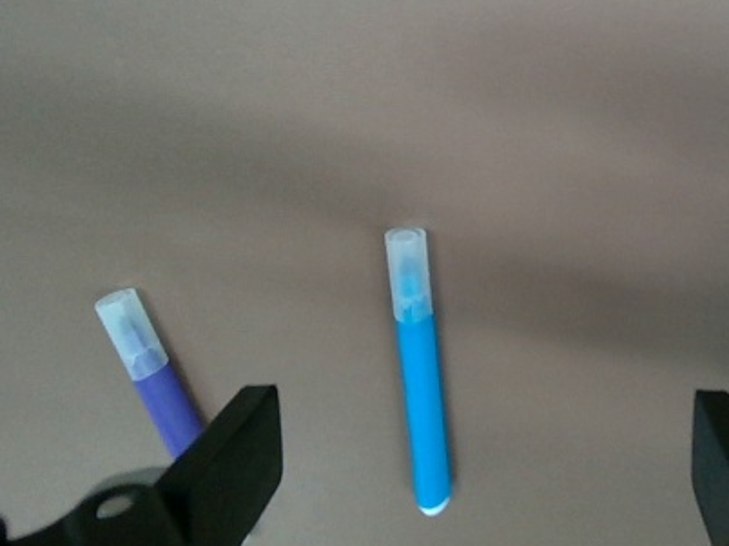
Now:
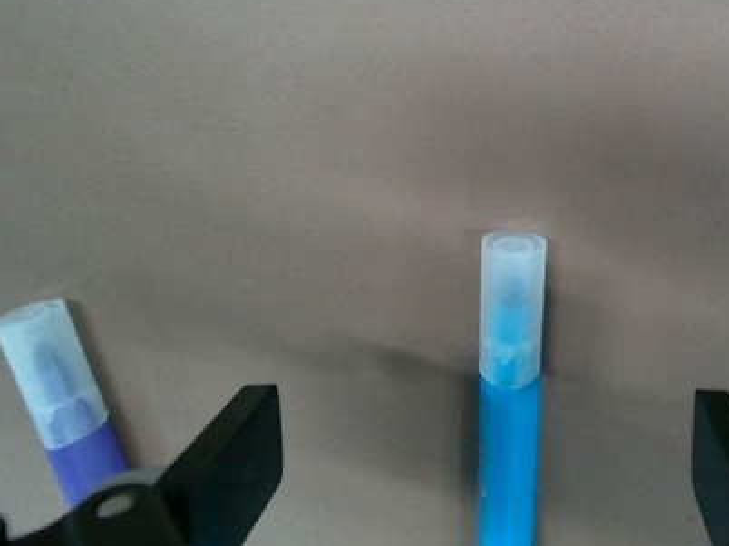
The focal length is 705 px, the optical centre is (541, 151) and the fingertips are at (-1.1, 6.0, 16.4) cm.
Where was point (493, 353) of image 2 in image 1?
[398, 302]
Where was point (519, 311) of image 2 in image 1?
[411, 275]
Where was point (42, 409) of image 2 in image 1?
[128, 356]
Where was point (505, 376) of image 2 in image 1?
[406, 316]
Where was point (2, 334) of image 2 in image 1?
[100, 311]
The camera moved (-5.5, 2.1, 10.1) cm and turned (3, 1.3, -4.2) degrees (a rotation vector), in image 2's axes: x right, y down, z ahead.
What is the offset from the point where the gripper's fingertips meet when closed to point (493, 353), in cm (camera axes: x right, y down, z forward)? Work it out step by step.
In image 1: (398, 302)
Lens distortion: small
Corrected for the turn = (398, 302) rotated by (-3, -1.3, 4.2) degrees = (367, 330)
Disparity in x = 367 - 493 = -126 px
Pixels from centre = 367 - 541 = -174 px
Depth = (focal length * move right - pixels from centre * move ahead) / disparity = (705 * (-5.5) - (-174) * 10.1) / (-126) = (-3877.5 - (-1757.4)) / (-126) = -2120.1 / (-126) = 16.8 cm
Right of the camera = (x - centre x) * depth / focal length = (493 - 541) * 16.8 / 705 = -1.1 cm
Down from the camera = (y - centre y) * depth / focal length = (353 - 151) * 16.8 / 705 = 4.8 cm
Offset = (right, down, depth) - fingertips = (-1.1, 4.8, 16.8) - (-1.1, 6.0, 16.4) = (0.0, -1.2, 0.4) cm
Would the fingertips close on that exact spot? maybe
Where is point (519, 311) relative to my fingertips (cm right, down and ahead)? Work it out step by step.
In image 1: (411, 275)
Lens distortion: small
Corrected for the turn = (411, 275) rotated by (-3, -1.3, 4.2) degrees = (383, 303)
Disparity in x = 383 - 519 = -136 px
Pixels from centre = 383 - 541 = -158 px
Depth = (focal length * move right - pixels from centre * move ahead) / disparity = (705 * (-5.5) - (-158) * 10.1) / (-136) = (-3877.5 - (-1595.8)) / (-136) = -2281.7 / (-136) = 16.8 cm
Right of the camera = (x - centre x) * depth / focal length = (519 - 541) * 16.8 / 705 = -0.5 cm
Down from the camera = (y - centre y) * depth / focal length = (311 - 151) * 16.8 / 705 = 3.8 cm
Offset = (right, down, depth) - fingertips = (-0.5, 3.8, 16.8) - (-1.1, 6.0, 16.4) = (0.6, -2.2, 0.4) cm
Would the fingertips close on that exact spot? no
